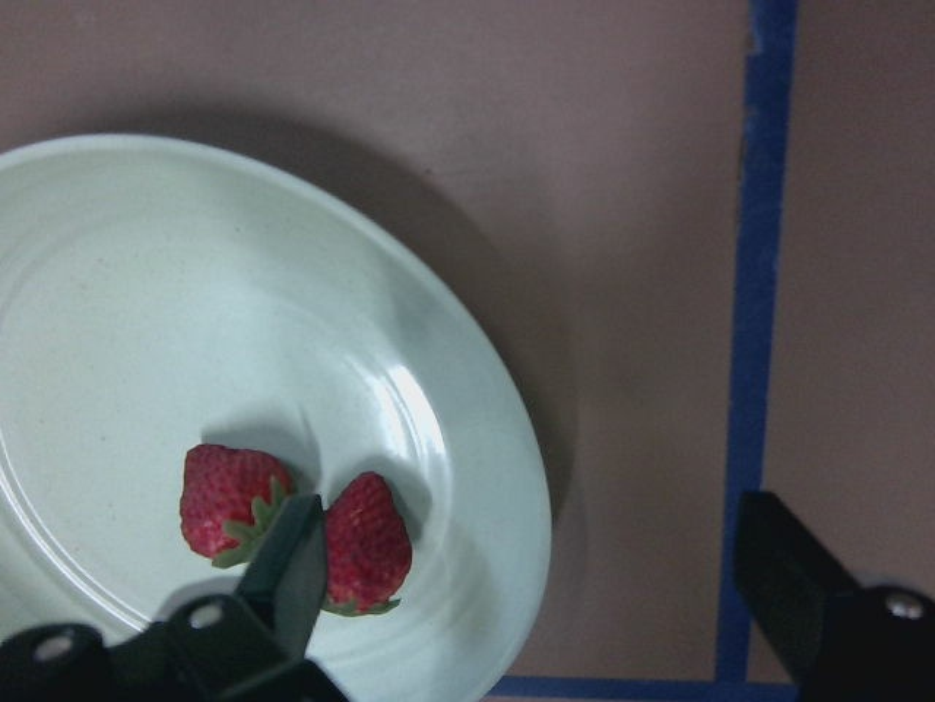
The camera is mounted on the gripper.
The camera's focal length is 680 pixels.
Taken left-right from the claw, the strawberry near x=365, y=530 is located 4.3 cm left.
Looking through the wrist camera, the vertical separation between the gripper's forward line and the strawberry near x=365, y=530 is 1.6 cm down.
Depth-wise, along the approach, the strawberry near x=365, y=530 lies in front of the fingers by 2.3 cm.
